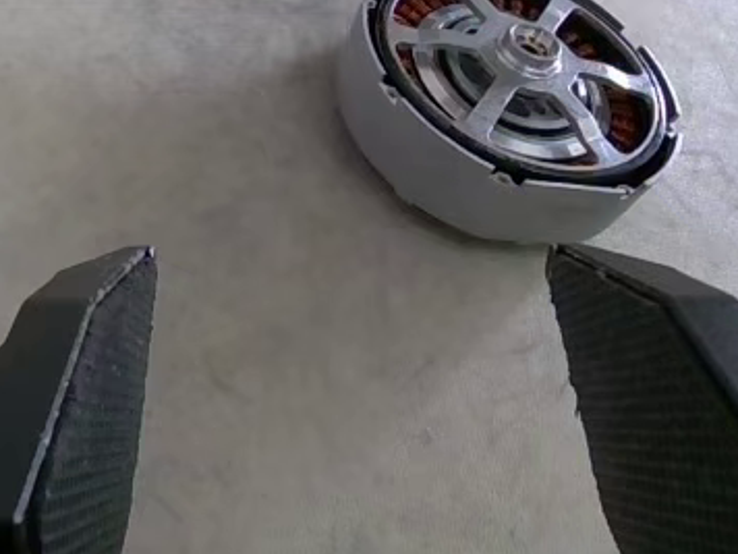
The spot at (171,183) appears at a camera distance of 8 in.
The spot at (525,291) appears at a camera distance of 9 in.
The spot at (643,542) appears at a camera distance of 3 in.
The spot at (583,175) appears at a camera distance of 8 in.
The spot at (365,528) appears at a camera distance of 7 in.
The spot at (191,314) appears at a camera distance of 7 in.
